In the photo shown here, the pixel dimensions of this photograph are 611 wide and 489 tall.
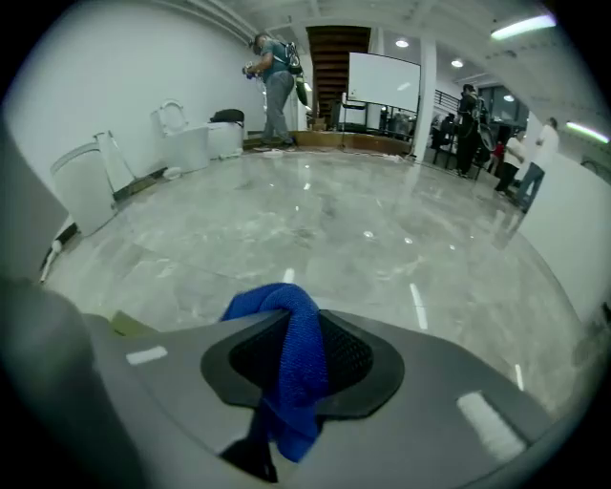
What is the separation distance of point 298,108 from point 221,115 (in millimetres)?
2925

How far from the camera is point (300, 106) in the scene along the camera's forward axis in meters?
3.30

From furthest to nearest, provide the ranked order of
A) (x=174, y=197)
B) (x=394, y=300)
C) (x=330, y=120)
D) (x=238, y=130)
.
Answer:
(x=330, y=120) > (x=238, y=130) > (x=174, y=197) > (x=394, y=300)

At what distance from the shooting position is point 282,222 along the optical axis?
1.207 ft

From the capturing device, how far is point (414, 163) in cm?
149.3

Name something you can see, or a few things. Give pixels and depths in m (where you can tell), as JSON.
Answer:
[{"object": "cloth", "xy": [298, 368], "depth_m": 0.078}, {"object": "brush", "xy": [130, 325]}]

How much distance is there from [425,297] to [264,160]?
1333 mm

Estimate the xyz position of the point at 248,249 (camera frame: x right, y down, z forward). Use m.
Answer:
(-0.120, 0.023, 0.286)

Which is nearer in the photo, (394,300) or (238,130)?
(394,300)

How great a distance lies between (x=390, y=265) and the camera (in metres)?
0.25

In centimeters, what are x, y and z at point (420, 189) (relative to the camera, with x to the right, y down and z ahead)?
(60.7, -26.0, 62.9)

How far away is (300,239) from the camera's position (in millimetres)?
313

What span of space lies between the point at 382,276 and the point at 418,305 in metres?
0.08

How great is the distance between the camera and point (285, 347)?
86mm

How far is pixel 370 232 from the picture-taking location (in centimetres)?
33.3

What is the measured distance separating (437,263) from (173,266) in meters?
0.57

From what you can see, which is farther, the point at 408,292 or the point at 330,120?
the point at 330,120

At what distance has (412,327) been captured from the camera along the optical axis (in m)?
0.16
